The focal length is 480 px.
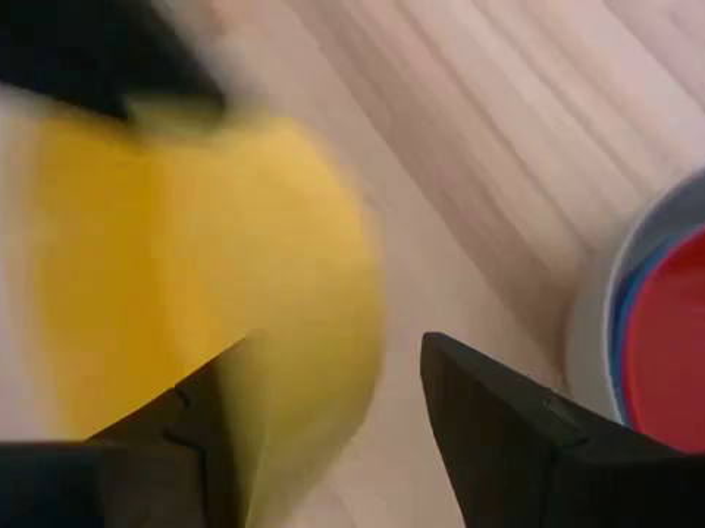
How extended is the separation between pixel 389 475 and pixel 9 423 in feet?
0.575

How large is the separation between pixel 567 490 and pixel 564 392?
18.3 centimetres

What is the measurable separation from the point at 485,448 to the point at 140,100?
7.5 cm

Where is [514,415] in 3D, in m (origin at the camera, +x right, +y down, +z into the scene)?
(0.023, 0.022, 0.070)

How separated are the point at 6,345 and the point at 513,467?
0.767 feet

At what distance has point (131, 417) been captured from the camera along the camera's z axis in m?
0.062

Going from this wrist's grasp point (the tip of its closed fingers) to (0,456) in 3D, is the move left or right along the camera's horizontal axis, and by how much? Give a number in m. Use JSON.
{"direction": "left", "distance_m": 0.026}

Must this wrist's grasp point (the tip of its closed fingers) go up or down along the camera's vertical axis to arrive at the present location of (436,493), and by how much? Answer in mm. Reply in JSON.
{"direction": "down", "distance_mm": 82}

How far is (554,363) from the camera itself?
0.228 m

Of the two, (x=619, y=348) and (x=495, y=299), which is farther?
(x=495, y=299)

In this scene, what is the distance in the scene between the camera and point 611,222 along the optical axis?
0.244 metres

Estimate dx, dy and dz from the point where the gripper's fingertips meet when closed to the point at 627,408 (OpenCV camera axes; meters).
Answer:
(0.088, 0.028, 0.053)

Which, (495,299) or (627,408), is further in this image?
(495,299)

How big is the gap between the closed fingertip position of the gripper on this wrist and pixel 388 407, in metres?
0.119

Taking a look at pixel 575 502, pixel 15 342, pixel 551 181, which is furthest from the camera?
pixel 551 181

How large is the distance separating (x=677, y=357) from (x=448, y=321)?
0.097 metres

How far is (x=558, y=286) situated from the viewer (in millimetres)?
235

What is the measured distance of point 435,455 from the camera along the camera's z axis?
0.707 feet

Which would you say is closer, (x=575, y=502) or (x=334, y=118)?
(x=575, y=502)

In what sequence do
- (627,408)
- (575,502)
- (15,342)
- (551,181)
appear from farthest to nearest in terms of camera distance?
(551,181), (15,342), (627,408), (575,502)

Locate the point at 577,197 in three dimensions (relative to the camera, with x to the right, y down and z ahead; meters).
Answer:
(0.111, -0.033, 0.245)

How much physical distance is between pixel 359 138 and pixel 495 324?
0.371 ft

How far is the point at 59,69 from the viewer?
0.199 ft

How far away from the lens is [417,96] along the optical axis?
251mm

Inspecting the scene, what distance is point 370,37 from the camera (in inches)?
10.09

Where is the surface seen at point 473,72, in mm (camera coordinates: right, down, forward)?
(63, -101, 256)

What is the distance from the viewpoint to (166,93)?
0.068m
